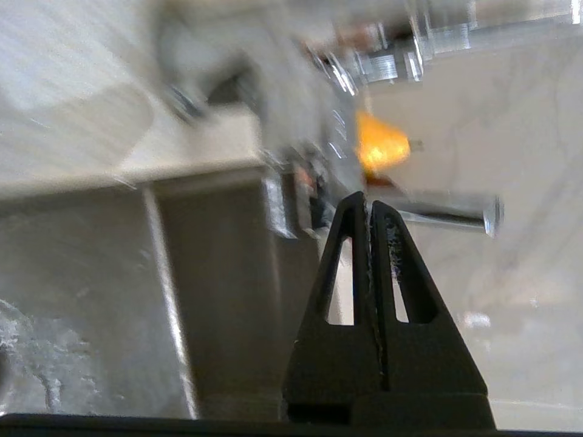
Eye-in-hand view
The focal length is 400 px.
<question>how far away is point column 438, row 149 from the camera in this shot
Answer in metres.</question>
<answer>0.526 metres</answer>
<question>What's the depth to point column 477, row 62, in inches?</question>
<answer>19.7 inches</answer>
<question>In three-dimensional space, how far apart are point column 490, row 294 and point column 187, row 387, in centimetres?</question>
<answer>42.9 centimetres</answer>
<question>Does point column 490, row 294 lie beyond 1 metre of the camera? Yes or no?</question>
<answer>no</answer>
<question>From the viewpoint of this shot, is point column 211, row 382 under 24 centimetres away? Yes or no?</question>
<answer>no</answer>
